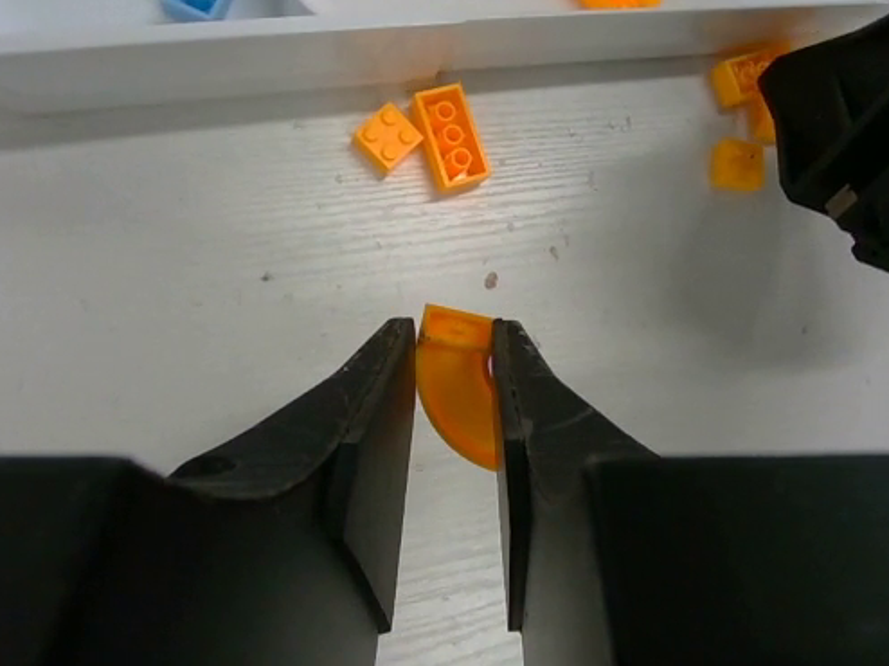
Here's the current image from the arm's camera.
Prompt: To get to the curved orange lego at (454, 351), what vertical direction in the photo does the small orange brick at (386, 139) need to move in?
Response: Down

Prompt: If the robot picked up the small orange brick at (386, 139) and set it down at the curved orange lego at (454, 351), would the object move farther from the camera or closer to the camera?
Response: Closer

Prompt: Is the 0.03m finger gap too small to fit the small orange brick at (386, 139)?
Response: No

